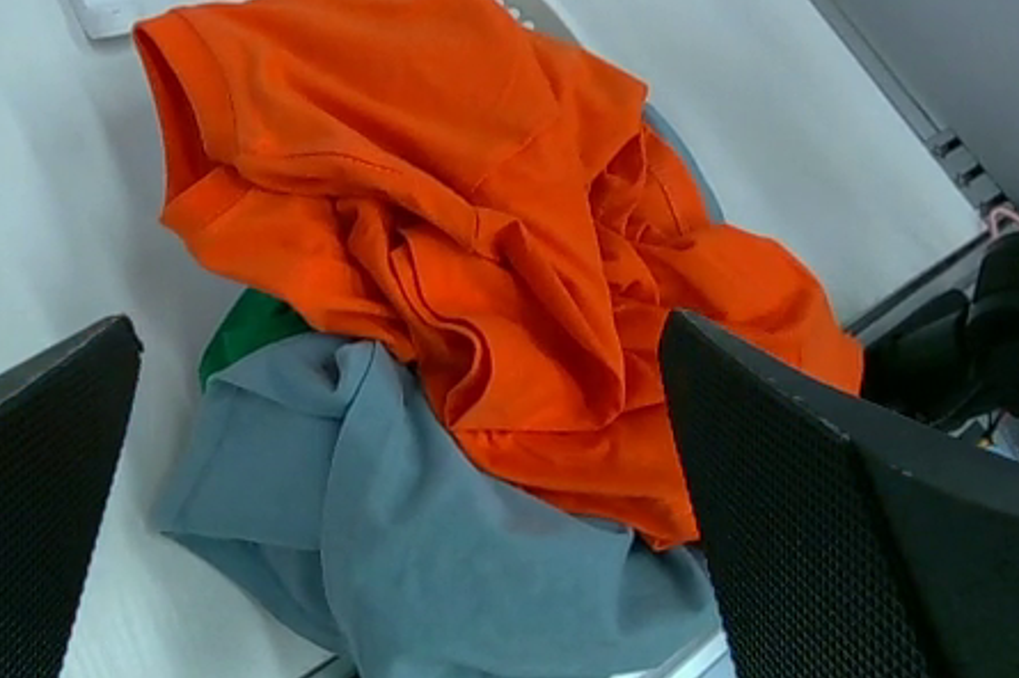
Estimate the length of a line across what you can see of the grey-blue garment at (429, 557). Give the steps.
True span ≈ 18.7 cm
Endpoints: (201, 403), (607, 677)
Span in pixels = √((607 - 201)² + (677 - 403)²) = 490 px
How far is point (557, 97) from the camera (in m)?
0.396
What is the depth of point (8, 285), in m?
0.430
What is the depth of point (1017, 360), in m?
0.493
